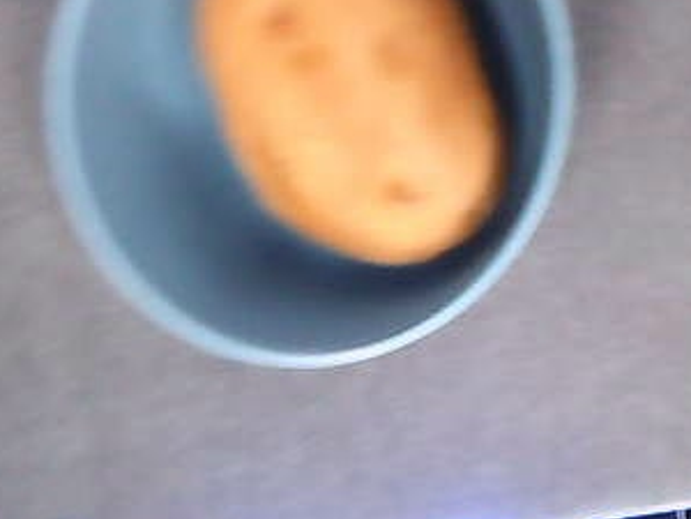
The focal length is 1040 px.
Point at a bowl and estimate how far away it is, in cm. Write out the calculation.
Pixel: (150, 146)
Opposite edges: (44, 91), (572, 91)
Apparent span = 572 - 44 = 528 px
Physical span: about 12.2 cm
Distance = focal length * physical span / apparent span = 1040 * 12.2 / 528 = 24.0 cm
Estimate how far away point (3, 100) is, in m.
0.30
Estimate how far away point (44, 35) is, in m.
0.30
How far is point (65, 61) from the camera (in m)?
0.24
